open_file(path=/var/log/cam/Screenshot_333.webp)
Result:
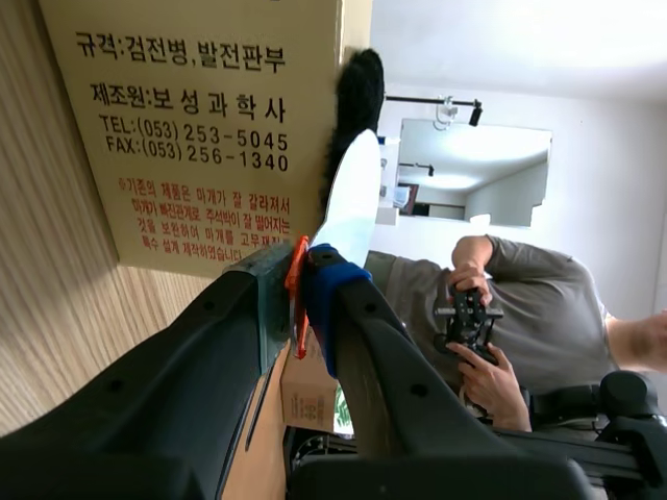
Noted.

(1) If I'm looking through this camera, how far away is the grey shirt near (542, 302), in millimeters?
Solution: 921 millimetres
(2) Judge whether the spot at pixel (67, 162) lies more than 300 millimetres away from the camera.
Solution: Nope
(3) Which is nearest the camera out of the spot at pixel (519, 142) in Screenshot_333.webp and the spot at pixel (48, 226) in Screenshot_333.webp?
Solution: The spot at pixel (48, 226) in Screenshot_333.webp
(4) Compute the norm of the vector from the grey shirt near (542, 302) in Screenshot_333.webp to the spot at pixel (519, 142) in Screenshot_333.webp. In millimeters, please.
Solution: 1783 millimetres
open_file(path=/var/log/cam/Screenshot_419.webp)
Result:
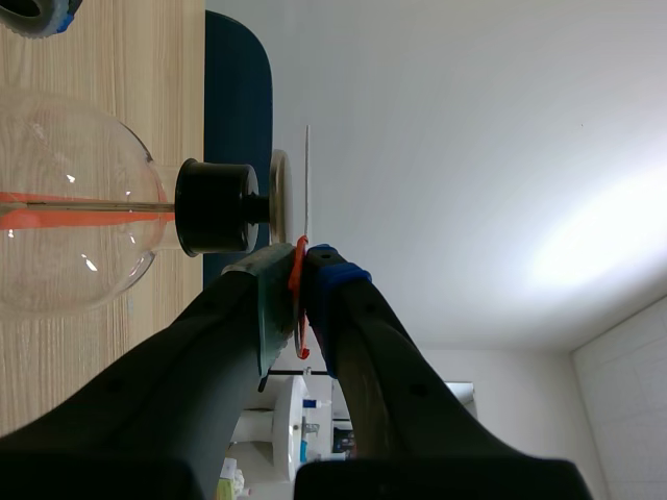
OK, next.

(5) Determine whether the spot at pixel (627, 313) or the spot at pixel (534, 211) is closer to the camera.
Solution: The spot at pixel (534, 211)
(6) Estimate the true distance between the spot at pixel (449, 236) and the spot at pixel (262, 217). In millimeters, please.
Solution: 1466 millimetres
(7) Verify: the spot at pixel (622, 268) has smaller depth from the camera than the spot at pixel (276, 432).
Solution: Yep
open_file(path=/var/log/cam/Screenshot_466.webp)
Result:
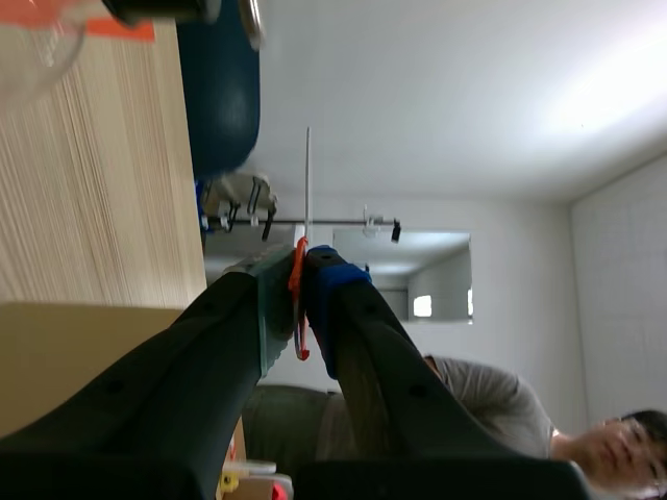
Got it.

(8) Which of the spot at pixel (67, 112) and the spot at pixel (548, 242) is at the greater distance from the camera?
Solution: The spot at pixel (548, 242)
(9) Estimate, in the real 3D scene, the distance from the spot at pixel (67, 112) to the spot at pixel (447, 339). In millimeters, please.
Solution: 2434 millimetres
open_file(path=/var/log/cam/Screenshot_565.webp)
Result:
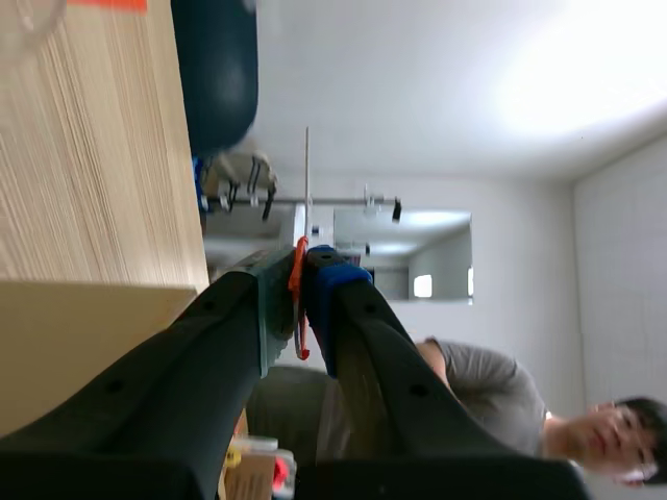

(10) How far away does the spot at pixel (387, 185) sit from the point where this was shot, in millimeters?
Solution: 2564 millimetres
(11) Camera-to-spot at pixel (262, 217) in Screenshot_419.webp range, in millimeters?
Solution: 154 millimetres
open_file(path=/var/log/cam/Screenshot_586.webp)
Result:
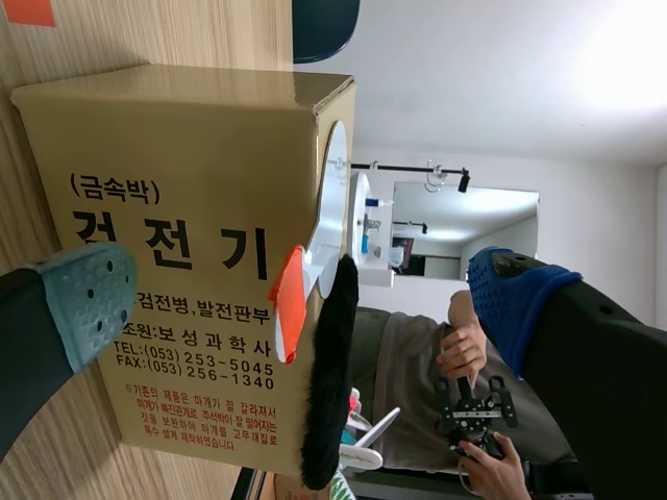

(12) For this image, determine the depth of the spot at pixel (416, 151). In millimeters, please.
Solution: 2521 millimetres
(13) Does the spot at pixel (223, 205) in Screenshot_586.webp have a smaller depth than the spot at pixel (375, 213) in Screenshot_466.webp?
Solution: Yep
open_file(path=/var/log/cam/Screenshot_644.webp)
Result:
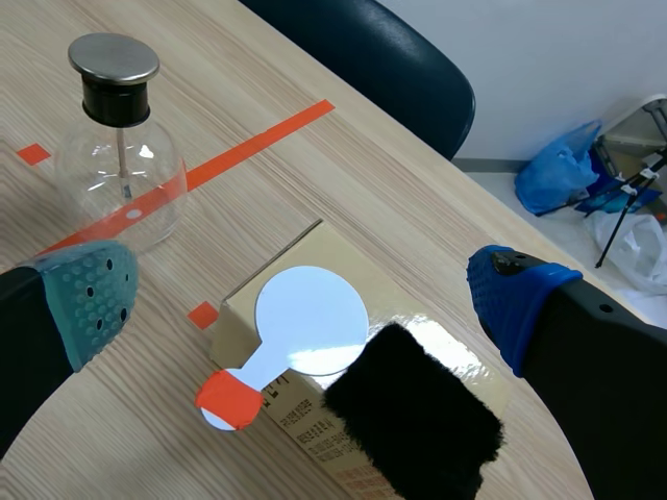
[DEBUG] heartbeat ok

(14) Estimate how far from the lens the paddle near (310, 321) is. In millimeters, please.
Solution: 243 millimetres
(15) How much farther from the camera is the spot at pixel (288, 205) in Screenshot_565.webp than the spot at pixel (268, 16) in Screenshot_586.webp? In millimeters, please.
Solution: 2050 millimetres
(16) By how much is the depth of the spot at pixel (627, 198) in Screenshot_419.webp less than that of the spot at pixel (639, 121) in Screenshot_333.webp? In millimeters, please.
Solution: 894 millimetres
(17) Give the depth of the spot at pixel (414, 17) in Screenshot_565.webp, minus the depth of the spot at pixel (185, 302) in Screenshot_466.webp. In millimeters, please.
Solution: 728 millimetres
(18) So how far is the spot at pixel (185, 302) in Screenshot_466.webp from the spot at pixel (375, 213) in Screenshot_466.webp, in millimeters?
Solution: 2154 millimetres
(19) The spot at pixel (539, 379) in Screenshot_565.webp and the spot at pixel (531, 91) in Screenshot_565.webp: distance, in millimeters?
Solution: 1693 millimetres
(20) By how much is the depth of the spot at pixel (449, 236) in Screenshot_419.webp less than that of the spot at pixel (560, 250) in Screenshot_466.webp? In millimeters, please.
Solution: 962 millimetres
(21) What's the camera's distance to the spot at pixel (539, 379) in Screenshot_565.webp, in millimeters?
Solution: 2410 millimetres
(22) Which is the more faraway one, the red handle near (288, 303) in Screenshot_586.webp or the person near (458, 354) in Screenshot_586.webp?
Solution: The person
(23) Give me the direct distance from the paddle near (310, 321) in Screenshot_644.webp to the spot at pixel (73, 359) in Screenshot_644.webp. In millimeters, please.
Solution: 158 millimetres
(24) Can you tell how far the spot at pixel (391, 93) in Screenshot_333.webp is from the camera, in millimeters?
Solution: 2447 millimetres
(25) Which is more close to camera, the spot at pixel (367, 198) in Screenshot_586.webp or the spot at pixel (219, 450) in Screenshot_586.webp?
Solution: The spot at pixel (219, 450) in Screenshot_586.webp
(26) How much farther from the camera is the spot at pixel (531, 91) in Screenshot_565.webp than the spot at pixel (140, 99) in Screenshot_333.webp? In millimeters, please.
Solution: 1424 millimetres
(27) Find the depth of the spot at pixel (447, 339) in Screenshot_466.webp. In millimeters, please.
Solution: 2457 millimetres
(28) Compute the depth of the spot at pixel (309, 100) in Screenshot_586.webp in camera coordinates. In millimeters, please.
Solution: 127 millimetres
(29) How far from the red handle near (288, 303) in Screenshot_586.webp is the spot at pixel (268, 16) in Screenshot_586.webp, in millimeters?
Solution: 377 millimetres
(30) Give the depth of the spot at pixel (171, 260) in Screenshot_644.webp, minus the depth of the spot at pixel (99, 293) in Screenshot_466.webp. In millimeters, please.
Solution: 48 millimetres
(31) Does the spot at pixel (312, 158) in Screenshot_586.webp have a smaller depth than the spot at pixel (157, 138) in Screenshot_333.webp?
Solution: Yep
